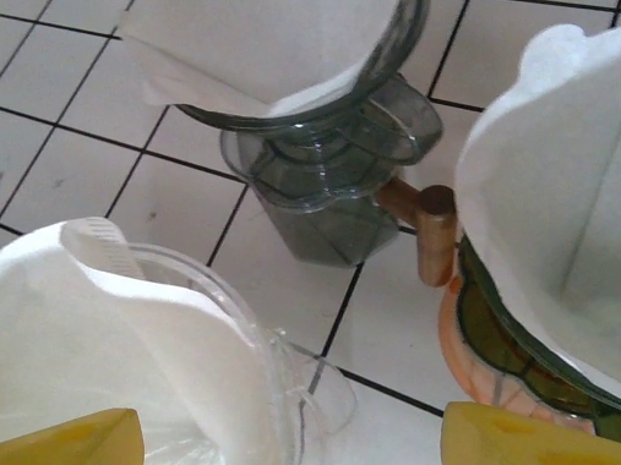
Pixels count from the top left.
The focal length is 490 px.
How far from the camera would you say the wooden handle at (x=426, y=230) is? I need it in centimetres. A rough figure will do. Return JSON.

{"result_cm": 23}

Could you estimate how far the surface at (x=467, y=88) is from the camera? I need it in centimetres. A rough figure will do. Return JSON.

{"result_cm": 35}

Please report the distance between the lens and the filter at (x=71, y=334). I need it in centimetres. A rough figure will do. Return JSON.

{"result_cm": 14}

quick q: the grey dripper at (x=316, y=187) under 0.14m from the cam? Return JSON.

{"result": false}

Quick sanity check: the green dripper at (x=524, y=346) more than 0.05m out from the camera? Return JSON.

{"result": true}

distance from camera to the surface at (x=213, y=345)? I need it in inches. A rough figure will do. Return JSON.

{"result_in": 5}

